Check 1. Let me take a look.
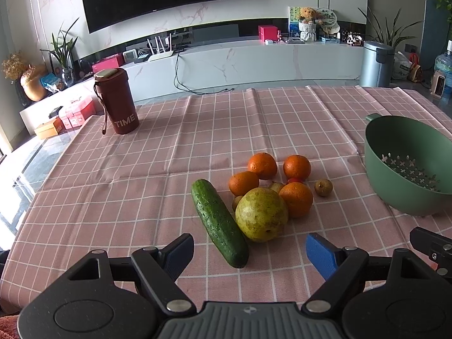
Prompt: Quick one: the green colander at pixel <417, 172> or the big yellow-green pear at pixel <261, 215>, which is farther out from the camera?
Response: The green colander.

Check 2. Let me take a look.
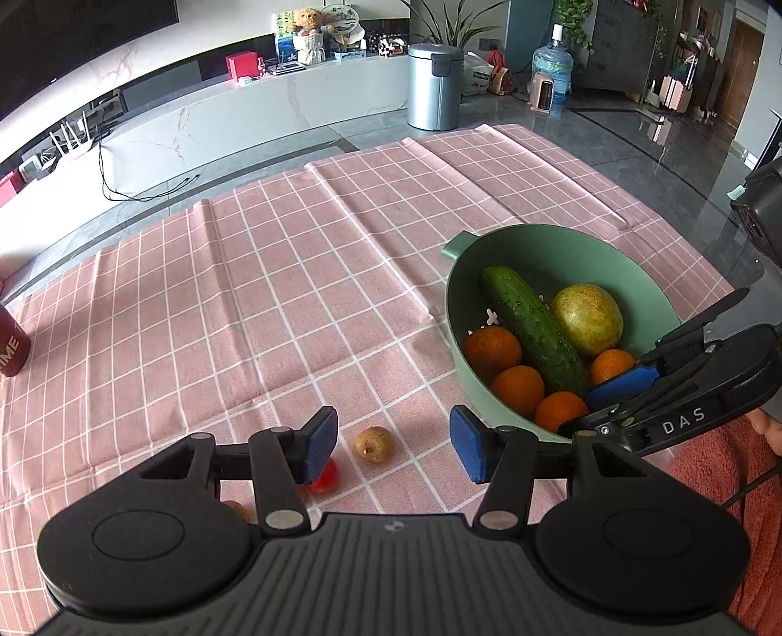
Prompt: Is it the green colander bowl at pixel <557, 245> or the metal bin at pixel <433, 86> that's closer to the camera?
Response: The green colander bowl.

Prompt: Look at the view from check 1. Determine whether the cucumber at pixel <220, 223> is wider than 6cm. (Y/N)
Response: N.

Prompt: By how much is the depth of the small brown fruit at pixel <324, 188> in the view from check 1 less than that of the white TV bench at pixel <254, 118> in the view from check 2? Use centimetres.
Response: 101.5cm.

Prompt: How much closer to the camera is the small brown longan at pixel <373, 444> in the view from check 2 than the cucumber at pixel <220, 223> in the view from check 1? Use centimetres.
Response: 4.7cm.

